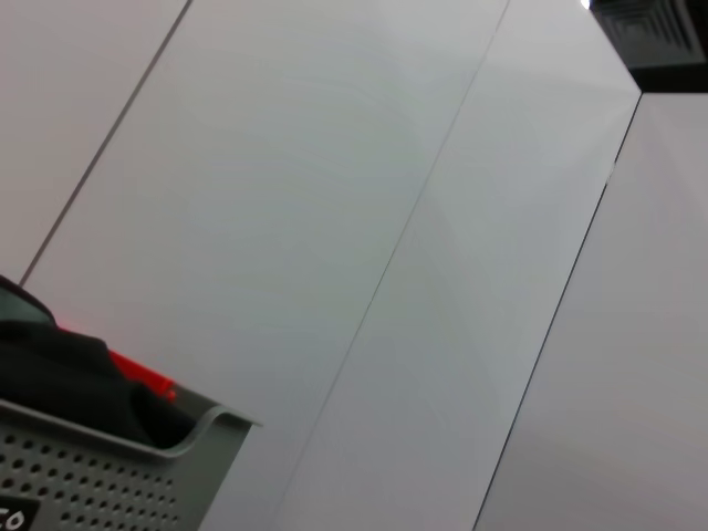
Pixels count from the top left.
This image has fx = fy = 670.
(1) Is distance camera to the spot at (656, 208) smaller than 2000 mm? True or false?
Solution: True.
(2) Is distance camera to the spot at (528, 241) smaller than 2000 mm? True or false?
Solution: True.
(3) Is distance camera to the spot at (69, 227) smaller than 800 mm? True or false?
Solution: True.
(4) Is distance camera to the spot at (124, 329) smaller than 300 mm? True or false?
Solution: False.
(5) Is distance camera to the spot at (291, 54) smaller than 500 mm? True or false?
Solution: False.
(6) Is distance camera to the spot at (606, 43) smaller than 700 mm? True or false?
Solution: False.
